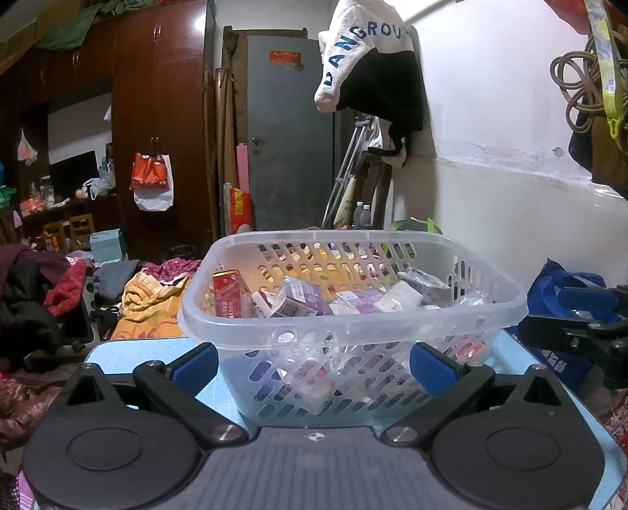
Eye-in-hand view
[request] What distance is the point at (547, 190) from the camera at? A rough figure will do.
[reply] Roughly 60 centimetres.
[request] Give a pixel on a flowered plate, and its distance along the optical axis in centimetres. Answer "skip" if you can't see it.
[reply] skip
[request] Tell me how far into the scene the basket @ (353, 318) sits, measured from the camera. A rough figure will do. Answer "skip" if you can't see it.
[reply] About 18 centimetres.
